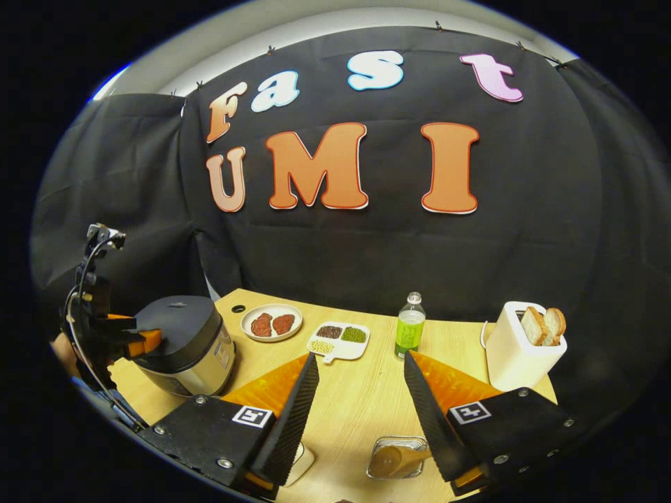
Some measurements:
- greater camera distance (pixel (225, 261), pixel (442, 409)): pixel (225, 261)
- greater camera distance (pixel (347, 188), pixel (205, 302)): pixel (347, 188)
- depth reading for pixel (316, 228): 0.73 metres
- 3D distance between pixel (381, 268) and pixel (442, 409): 0.62 metres
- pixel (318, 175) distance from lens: 0.66 metres
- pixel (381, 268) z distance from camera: 0.68 metres
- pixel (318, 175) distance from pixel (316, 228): 0.20 metres
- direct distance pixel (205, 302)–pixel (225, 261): 0.62 metres
